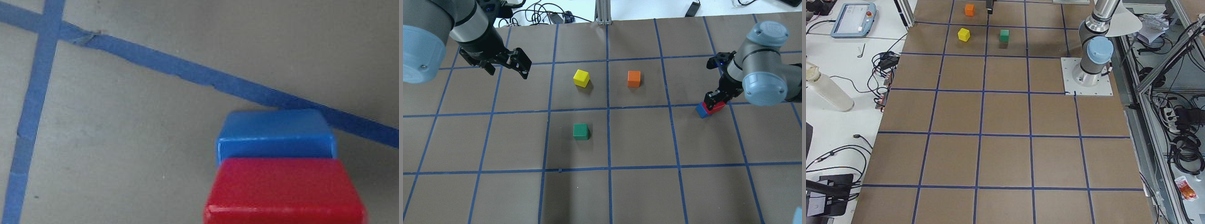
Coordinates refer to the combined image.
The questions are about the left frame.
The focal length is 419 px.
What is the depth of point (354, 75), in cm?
21.3
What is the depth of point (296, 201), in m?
0.132
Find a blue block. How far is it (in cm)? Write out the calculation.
Pixel: (275, 137)
Endpoints: (216, 140), (332, 131)
Apparent size = sqrt((332 - 216)**2 + (140 - 131)**2) = 116 px
Real size ~ 4.9 cm
Depth = focal length * real size / apparent size = 419 * 4.9 / 116 = 17.7 cm
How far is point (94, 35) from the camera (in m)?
0.213
